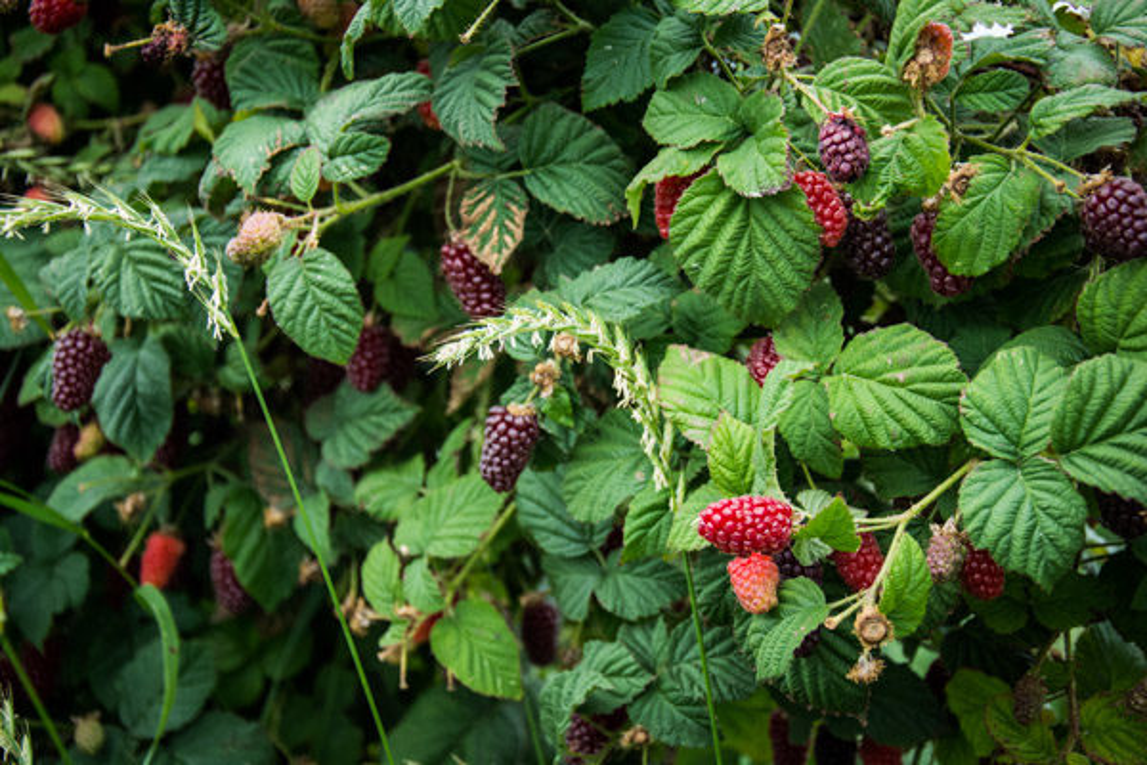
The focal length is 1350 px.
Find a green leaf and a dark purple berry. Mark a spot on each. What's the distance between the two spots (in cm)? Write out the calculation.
Green leaf: pixel (746, 247), depth ≈ 50.1 cm
Dark purple berry: pixel (507, 444), depth ≈ 52.7 cm
Offset across the image ≈ 11.7 cm
Depth offset = 52.7 - 50.1 = 2.6 cm
Total distance = sqrt(offset across the image^2 + depth offset^2) = sqrt(11.7^2 + 2.6^2) = 12.0 cm
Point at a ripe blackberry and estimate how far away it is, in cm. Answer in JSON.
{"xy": [748, 524], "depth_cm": 44.4}
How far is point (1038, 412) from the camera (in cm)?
46.4
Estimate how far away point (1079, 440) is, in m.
0.46
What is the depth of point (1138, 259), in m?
0.47
